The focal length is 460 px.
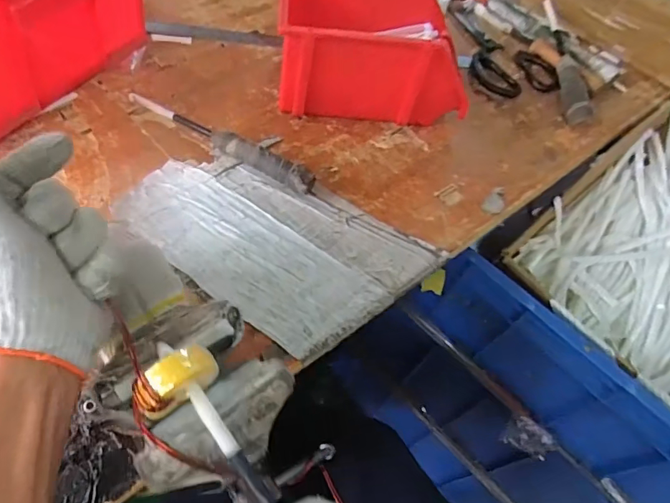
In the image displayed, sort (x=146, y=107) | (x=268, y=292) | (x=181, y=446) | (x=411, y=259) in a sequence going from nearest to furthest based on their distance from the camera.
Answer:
(x=181, y=446)
(x=268, y=292)
(x=411, y=259)
(x=146, y=107)

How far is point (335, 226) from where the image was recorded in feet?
1.73

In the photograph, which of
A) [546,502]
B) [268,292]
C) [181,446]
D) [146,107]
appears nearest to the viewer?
[181,446]

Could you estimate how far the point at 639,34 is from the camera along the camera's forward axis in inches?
32.58

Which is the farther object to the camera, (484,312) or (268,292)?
(484,312)

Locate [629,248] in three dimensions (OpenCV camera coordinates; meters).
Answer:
(0.422, 0.002, 0.751)

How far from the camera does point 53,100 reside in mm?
561

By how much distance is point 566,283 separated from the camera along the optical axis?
74.1cm

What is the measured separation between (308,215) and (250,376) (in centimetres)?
28.0

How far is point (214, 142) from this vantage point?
1.853ft

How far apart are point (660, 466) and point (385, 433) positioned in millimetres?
593

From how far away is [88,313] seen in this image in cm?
24.5

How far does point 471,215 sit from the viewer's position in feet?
1.92

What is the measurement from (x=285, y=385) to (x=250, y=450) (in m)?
0.05

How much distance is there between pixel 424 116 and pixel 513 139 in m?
0.13

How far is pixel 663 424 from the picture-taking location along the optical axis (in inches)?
22.63

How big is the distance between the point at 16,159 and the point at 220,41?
0.51m

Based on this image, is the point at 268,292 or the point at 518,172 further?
the point at 518,172

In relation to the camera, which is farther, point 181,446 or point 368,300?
point 368,300

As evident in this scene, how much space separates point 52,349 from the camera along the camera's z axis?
8.61 inches

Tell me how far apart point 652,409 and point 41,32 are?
818 mm

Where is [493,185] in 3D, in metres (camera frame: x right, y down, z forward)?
(0.191, -0.078, 0.623)

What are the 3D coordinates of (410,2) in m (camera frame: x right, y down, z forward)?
(0.095, -0.337, 0.695)
